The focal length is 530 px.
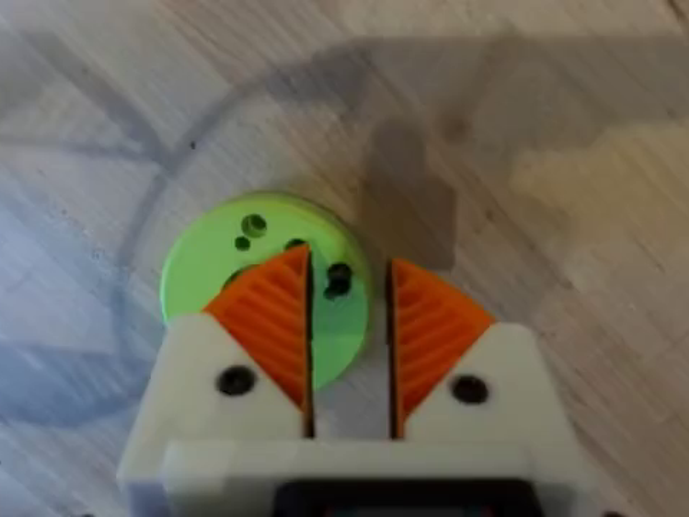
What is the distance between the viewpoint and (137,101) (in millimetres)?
211

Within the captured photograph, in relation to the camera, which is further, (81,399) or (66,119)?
(81,399)

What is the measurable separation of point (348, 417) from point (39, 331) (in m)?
0.15

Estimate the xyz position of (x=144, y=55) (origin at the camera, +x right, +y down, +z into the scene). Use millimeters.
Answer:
(-79, -80, 205)

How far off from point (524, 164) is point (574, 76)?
0.04 metres

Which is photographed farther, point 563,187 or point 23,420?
point 23,420

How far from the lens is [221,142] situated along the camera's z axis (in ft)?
0.70

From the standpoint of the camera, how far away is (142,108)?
0.694ft

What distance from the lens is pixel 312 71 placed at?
20.3cm

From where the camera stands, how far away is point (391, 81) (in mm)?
203

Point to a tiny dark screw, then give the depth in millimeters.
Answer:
(338, 280), 208 millimeters

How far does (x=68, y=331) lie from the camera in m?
0.24

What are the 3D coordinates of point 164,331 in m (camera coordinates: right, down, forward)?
(-0.083, 0.033, 0.242)

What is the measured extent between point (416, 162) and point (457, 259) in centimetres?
4.5

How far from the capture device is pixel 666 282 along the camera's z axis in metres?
0.22

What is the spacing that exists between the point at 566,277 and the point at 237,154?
0.15 metres

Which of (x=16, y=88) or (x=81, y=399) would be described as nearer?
(x=16, y=88)

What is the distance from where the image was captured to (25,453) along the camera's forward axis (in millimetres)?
268
